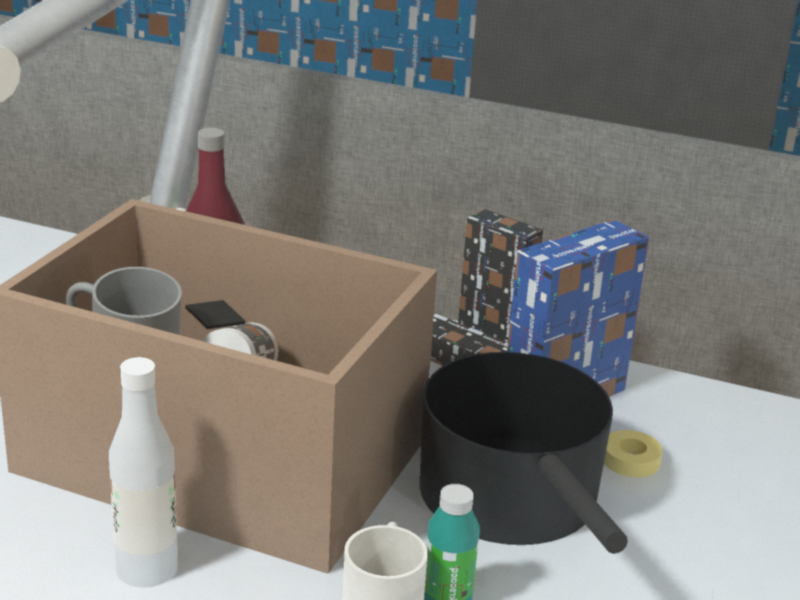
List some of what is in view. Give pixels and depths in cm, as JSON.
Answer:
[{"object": "tile", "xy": [215, 314], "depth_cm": 145.5}, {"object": "bottle", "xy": [452, 547], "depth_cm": 122.8}]

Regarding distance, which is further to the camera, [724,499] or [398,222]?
[398,222]

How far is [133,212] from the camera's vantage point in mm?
1522

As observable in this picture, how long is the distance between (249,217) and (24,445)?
75.3 centimetres

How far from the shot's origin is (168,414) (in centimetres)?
129.9

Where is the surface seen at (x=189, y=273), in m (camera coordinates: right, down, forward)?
(-0.244, -0.031, 1.534)

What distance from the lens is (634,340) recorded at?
1929mm

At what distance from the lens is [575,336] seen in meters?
1.530

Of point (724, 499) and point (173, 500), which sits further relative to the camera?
point (724, 499)

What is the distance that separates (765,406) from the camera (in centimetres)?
162.7

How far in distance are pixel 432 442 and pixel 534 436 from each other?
0.195 m

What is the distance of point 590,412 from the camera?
1.450 meters

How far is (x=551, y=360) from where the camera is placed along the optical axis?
147.1cm

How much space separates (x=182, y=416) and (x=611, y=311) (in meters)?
0.539

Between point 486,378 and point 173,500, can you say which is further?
point 486,378

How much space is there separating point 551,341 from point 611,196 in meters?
0.410

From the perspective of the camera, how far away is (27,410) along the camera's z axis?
137.3 centimetres

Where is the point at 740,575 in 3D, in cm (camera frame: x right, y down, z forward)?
(34.4, 27.9, 134.0)
